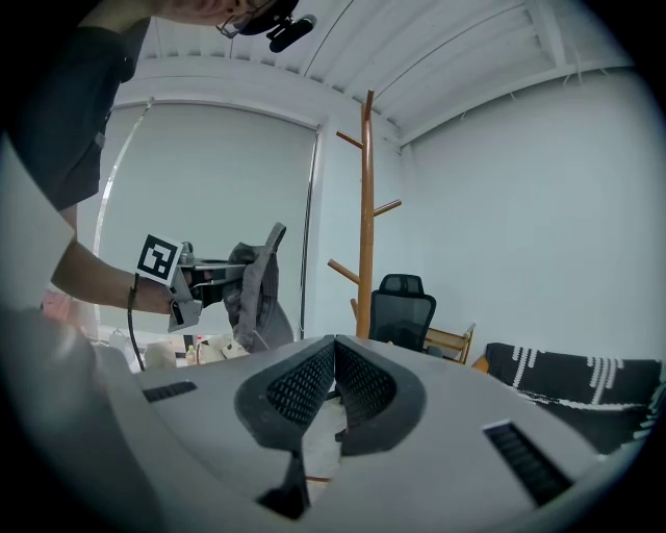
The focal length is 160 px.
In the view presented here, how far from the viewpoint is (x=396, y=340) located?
120.2cm

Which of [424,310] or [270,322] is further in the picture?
[424,310]

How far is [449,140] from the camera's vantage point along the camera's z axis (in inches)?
51.16

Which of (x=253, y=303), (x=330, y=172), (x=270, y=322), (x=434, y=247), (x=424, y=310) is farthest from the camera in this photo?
(x=434, y=247)

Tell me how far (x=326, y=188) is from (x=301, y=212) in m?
0.359

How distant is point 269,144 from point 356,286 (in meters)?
1.635

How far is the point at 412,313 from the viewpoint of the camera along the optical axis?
1180 millimetres

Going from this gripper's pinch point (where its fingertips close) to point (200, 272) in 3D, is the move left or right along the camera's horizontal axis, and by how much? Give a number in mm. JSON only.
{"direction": "left", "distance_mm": 211}

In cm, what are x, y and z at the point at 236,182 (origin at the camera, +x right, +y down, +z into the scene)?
(-87.1, -70.5, 117.5)

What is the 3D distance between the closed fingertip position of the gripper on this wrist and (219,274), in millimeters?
230

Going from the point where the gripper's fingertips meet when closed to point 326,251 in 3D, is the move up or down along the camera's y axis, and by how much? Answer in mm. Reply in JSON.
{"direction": "up", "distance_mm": 142}

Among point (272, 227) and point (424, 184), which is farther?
point (424, 184)

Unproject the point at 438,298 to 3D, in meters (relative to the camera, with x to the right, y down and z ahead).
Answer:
(1.080, 0.375, 1.459)

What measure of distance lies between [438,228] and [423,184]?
23.61 inches

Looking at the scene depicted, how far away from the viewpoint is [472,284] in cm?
117.1

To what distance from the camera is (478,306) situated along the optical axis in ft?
3.628

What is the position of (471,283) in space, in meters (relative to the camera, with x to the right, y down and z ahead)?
(1.258, 0.196, 1.181)

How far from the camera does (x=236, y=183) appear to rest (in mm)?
1177

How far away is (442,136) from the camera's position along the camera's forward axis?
53.62 inches

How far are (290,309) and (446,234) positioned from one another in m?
1.740

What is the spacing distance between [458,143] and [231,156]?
2.327 m

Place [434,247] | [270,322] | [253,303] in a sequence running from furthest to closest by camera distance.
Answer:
1. [434,247]
2. [270,322]
3. [253,303]

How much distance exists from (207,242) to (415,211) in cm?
218.3

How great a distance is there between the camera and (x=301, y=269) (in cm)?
148.2

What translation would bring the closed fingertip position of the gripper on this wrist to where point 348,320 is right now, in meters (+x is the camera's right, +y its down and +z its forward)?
(0.120, 0.458, 1.240)

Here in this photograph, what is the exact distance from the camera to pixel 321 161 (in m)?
1.338

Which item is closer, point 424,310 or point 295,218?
point 424,310
